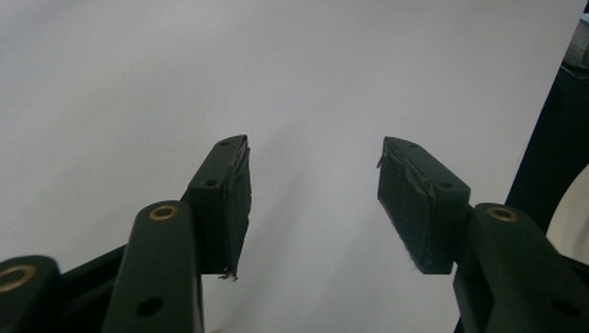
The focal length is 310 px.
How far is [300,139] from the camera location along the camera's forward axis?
6.91 inches

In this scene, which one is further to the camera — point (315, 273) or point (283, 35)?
point (283, 35)

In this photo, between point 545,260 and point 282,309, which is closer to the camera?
point 545,260

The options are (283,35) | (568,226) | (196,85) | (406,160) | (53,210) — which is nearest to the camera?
(406,160)

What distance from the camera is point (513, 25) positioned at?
0.780 feet

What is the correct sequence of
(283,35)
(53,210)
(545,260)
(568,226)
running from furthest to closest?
(568,226), (283,35), (53,210), (545,260)

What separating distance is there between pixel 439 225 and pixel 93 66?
0.604 ft

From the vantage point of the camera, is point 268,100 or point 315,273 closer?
point 315,273

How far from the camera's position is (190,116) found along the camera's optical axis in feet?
0.552

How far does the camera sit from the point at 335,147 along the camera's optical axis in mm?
177

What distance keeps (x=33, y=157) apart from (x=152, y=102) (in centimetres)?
6.0

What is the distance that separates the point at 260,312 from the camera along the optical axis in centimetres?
14.4

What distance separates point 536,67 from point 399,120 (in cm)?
12.9

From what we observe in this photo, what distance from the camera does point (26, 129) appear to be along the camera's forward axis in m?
0.151

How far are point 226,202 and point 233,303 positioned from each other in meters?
0.082

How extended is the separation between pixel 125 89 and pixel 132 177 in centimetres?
5.0

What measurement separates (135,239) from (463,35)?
250 millimetres

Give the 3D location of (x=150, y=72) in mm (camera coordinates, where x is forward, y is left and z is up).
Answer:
(172, 80, 52)

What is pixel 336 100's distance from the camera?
18.8cm

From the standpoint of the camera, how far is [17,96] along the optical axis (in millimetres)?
155

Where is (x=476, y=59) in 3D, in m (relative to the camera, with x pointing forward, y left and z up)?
(0.219, -0.130, 0.077)

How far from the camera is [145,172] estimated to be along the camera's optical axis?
0.507 ft

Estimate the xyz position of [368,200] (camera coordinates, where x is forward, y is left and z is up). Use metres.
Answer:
(0.171, -0.041, -0.019)
